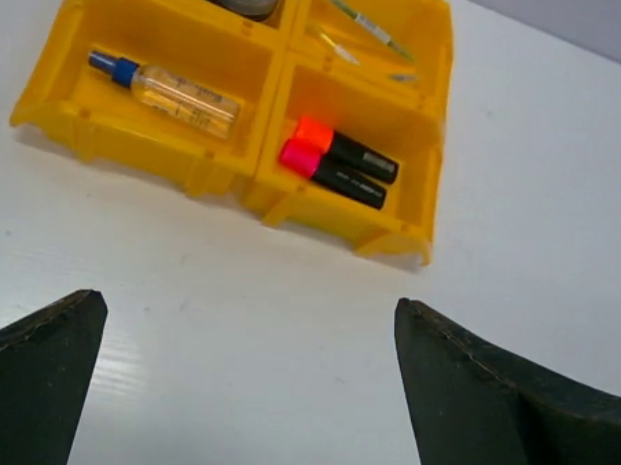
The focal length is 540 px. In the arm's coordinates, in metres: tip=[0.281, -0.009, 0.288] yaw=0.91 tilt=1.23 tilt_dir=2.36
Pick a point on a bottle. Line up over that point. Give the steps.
Bottle: pixel (210, 111)
Going straight down, the gripper lands at: (140, 383)
Gap right in the picture ≈ 0.037 m
Gap up in the picture ≈ 0.223 m
Picture right, in the arm's axes = (cos(yaw), sin(yaw)) = (cos(0.91), sin(0.91)) = (0.614, 0.790)
Picture up, in the arm's axes = (-sin(yaw), cos(yaw)) = (-0.790, 0.614)
Move = gap right × picture right + gap up × picture up = 0.037 × (0.614, 0.790) + 0.223 × (-0.790, 0.614) = (-0.153, 0.166) m
New position = tip + move = (0.281, -0.009) + (-0.153, 0.166) = (0.128, 0.157) m
Length of the move = √((-0.153)² + 0.166²) = 0.226 m
Lined up before moving (within 0.02 m)? 0.226 ≥ 0.02, so no
